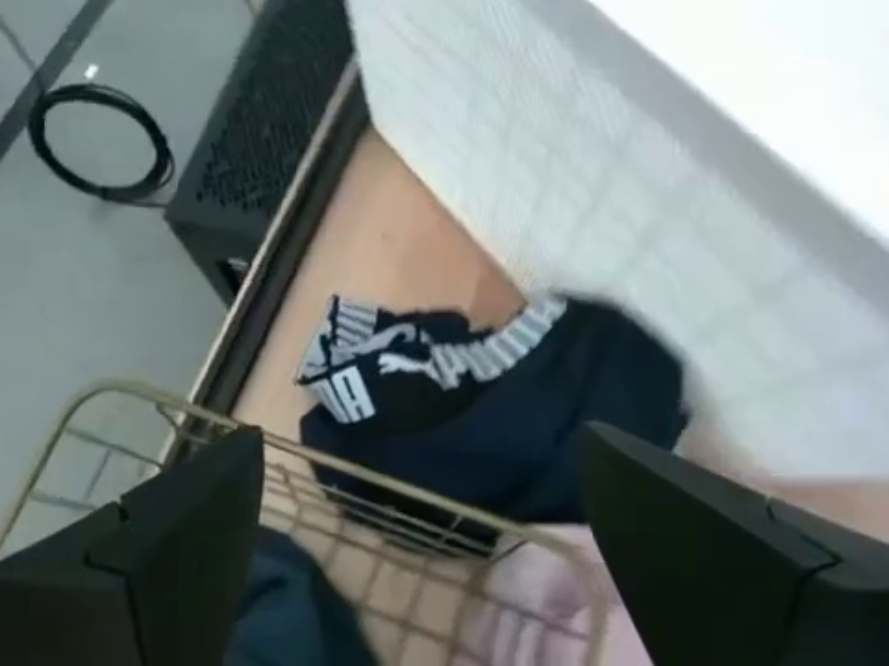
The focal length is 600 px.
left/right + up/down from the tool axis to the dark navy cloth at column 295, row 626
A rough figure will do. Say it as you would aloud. Left four centimetres, then down seventeen centimetres.
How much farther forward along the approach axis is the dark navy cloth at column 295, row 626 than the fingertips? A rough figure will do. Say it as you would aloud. Twelve centimetres.
